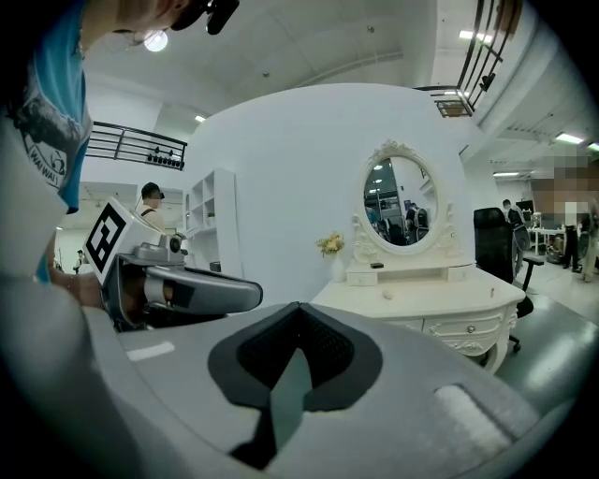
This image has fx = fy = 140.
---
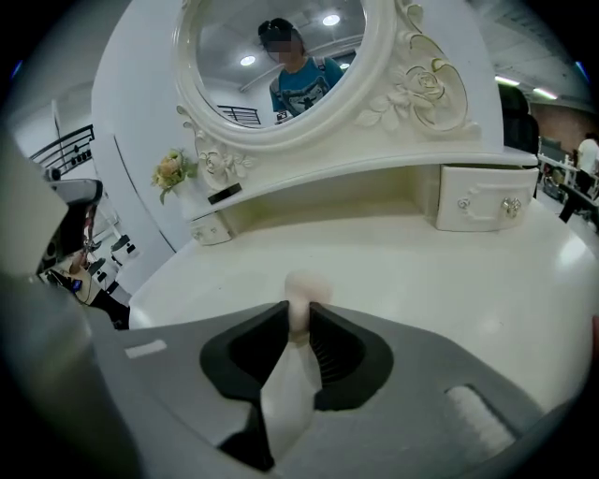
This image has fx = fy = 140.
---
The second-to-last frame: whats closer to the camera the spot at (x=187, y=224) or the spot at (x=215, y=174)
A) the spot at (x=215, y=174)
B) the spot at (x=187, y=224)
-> A
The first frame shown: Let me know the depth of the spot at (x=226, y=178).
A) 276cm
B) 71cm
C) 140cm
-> C
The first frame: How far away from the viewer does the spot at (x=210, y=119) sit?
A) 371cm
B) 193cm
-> B
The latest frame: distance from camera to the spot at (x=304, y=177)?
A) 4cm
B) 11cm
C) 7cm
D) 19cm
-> D
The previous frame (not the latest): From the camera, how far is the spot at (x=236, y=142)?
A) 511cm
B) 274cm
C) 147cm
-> C
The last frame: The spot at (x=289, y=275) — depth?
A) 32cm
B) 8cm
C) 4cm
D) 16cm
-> D
